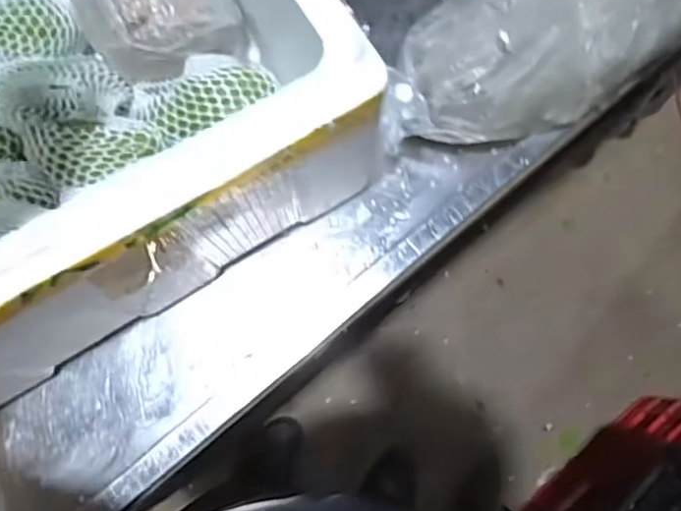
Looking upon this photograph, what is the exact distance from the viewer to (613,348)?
1.259 meters

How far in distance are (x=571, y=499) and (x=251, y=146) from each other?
111.2cm

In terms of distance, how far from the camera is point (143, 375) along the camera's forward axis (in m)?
0.484

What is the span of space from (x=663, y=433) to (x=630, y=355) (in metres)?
0.242

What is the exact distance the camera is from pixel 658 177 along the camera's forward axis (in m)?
1.152

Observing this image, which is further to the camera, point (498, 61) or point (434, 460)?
point (434, 460)

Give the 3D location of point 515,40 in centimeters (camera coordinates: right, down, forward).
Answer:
(13.7, -16.8, 43.0)

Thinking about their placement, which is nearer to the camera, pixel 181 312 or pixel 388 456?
pixel 181 312

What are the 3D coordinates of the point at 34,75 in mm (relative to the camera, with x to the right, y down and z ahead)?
(-243, -144, 450)

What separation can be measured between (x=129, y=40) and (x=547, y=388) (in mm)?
1091

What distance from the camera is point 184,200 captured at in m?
0.313

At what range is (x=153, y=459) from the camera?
455 millimetres

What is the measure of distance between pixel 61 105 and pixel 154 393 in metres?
0.246

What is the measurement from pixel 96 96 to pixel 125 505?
320 millimetres

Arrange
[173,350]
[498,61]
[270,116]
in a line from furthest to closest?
[173,350], [498,61], [270,116]

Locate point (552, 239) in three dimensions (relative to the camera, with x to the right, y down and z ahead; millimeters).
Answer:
(457, -36, 1217)

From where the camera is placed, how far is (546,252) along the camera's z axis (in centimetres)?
121.8

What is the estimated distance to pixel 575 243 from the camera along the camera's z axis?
1212mm

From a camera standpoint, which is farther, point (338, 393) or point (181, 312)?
point (338, 393)

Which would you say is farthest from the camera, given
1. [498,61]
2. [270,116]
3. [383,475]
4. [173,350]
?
[383,475]

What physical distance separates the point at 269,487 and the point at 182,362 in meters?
0.709

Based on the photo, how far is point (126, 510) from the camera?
0.456m

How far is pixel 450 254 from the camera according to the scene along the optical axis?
4.025 ft
